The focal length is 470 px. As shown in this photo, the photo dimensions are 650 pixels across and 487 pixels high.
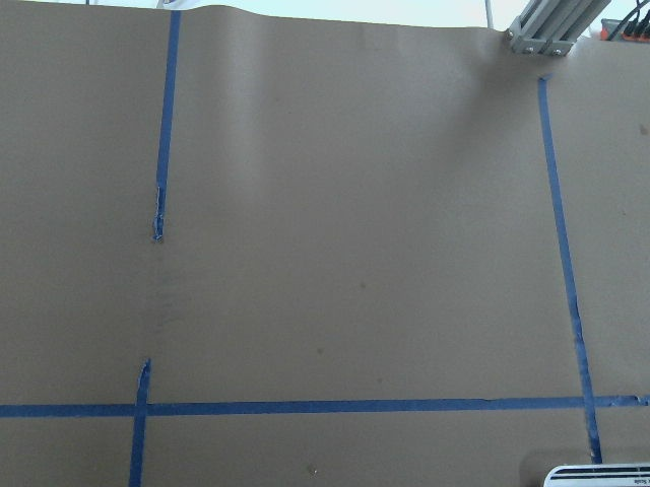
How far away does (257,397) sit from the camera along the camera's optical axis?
0.410 meters

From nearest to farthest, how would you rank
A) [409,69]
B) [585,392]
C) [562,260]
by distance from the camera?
[585,392] → [562,260] → [409,69]

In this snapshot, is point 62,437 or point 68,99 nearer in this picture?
point 62,437

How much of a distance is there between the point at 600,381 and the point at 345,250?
271mm

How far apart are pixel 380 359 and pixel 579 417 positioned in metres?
0.192

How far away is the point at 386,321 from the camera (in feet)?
1.441

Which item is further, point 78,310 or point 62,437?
point 78,310

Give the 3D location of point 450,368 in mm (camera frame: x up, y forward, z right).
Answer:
(-113, 434, 115)

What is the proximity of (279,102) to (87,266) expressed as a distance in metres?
0.243

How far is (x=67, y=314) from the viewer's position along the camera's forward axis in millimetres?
412

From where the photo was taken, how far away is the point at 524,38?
50.6cm

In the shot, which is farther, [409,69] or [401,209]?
[409,69]

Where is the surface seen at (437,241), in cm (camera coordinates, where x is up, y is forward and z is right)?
(0.4, 46.5, 11.0)

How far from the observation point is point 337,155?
1.568ft

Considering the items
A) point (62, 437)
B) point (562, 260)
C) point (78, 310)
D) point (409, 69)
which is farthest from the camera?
point (409, 69)

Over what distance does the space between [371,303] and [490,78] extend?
28.7 centimetres

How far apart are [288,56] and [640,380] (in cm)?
47.7

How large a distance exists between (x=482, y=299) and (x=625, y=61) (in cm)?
34.3

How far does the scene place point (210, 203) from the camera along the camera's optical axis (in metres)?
0.451

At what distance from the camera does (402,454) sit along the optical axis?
41.0 cm

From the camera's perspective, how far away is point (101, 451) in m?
0.386

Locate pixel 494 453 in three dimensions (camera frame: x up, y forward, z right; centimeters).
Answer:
(-18.3, 41.8, 14.9)

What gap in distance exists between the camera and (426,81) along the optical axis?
0.511 metres
